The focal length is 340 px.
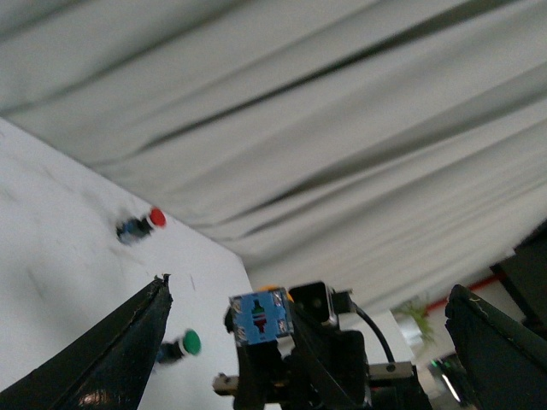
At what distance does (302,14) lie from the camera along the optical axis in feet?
1.441

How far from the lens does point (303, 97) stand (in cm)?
58.5

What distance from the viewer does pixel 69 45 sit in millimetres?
387

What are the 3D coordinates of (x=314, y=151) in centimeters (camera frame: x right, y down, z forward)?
(8.5, -12.4, 73.1)

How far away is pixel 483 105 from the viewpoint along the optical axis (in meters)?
0.792

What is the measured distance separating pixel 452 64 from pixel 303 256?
2.278 feet

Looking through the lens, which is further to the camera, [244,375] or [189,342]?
[189,342]

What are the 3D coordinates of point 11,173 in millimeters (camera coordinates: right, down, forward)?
(-333, -45, 427)

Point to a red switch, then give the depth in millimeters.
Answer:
(155, 218), 569 millimeters

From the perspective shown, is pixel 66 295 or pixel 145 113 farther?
pixel 145 113

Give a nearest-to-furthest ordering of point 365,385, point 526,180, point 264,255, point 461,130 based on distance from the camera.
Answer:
point 365,385
point 461,130
point 264,255
point 526,180

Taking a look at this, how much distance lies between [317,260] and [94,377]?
3.746 ft

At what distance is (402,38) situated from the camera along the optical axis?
549mm

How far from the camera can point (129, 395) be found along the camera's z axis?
80 mm

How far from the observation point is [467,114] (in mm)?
799

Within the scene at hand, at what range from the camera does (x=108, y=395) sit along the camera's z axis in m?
0.072

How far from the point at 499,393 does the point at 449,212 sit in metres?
1.323

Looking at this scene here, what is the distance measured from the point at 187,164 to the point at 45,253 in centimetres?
28.2
